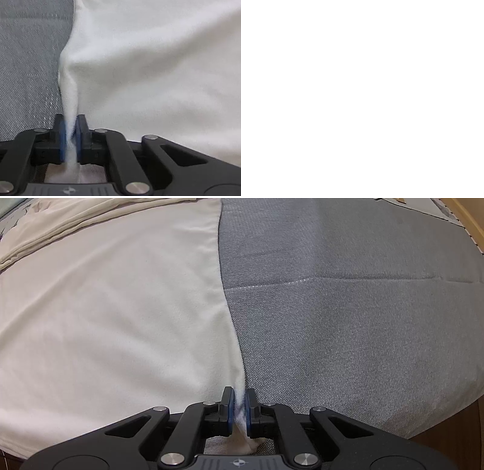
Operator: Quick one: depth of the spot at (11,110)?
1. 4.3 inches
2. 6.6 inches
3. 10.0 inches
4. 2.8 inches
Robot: 2.
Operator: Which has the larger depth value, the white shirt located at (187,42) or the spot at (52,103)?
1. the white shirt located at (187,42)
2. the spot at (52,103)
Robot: 1.
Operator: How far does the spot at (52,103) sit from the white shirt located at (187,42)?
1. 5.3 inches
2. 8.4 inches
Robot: 1.
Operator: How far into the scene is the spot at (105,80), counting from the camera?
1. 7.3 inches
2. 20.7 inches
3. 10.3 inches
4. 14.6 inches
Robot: 1.
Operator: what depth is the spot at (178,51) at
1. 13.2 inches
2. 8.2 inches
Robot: 2.
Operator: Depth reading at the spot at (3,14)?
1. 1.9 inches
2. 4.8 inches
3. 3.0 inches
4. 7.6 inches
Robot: 4.
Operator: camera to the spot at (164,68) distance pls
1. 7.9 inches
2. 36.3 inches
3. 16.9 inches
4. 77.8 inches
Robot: 1.
